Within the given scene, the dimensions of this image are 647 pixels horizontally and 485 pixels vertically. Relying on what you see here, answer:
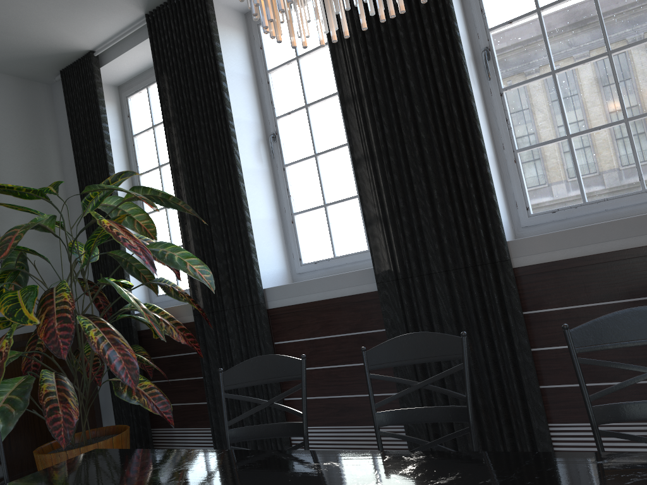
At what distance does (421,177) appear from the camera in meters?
2.85

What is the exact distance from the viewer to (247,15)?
160 inches

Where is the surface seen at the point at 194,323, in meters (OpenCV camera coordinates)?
(-0.90, 0.72, 3.91)

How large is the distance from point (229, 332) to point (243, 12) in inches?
89.5

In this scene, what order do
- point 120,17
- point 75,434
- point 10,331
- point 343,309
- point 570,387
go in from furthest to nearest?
point 120,17 > point 75,434 > point 343,309 > point 10,331 > point 570,387

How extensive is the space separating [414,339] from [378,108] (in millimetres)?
1498

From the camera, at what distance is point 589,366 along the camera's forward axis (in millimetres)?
2499

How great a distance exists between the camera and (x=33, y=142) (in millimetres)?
4629

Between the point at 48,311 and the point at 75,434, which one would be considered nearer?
the point at 48,311

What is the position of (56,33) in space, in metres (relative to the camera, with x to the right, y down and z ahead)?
(-1.94, -1.36, 4.07)

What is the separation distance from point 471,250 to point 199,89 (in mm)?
2133

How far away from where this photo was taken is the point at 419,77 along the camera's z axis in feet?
9.40

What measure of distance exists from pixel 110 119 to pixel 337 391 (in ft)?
10.1

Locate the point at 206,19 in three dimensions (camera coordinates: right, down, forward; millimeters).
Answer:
(-772, -1320, 3690)

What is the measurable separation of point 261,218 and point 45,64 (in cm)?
234

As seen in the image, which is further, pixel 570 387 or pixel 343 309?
pixel 343 309

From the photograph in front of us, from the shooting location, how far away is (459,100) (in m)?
2.80

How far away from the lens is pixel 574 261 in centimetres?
252

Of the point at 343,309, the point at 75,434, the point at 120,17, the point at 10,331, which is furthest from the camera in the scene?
the point at 120,17

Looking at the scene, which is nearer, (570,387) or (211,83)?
(570,387)

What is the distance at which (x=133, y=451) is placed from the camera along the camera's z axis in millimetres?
2063

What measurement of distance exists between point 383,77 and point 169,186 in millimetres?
2320

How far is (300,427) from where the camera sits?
1926 millimetres
